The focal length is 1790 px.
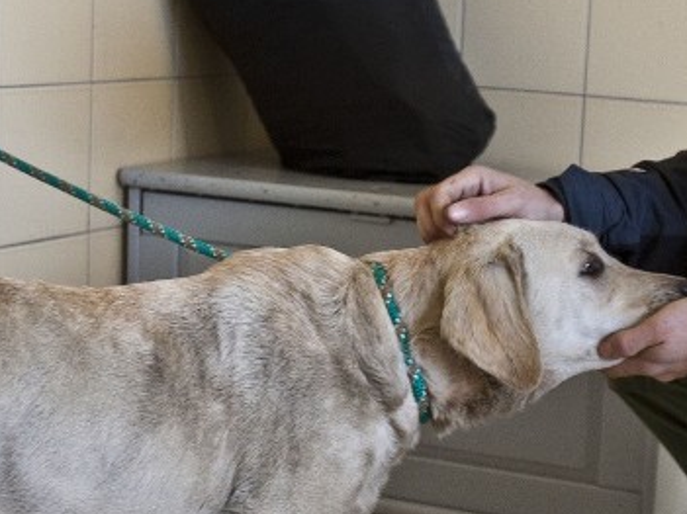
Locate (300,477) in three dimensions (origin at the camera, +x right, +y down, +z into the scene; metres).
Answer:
(-0.05, 0.26, 2.13)

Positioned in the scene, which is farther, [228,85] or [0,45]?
[228,85]

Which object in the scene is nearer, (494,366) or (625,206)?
(494,366)

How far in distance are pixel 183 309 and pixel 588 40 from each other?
1.71m

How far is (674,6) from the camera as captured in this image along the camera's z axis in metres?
3.54

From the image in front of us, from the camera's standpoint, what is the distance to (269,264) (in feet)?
7.29

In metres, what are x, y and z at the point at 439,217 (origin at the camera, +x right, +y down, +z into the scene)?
(0.13, -0.05, 2.40)

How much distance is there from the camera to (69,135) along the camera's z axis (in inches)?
131

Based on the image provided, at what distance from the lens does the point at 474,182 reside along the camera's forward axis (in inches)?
95.5

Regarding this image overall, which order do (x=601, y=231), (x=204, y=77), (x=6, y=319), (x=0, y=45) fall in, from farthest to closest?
(x=204, y=77) > (x=0, y=45) > (x=601, y=231) > (x=6, y=319)

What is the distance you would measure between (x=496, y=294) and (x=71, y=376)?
50 cm

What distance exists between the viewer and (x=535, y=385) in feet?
7.07

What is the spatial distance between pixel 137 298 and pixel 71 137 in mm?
1219

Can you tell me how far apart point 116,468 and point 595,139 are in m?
1.84

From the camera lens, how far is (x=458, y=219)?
92.1 inches

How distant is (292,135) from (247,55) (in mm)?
176

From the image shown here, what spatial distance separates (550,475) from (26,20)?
1.23m

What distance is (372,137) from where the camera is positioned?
3361 mm

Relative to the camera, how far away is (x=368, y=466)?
2.18m

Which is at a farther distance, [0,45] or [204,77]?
[204,77]

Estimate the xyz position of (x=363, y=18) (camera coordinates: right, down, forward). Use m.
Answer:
(0.04, -0.44, 3.36)

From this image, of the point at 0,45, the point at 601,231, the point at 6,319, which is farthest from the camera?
the point at 0,45

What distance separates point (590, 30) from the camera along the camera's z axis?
143 inches
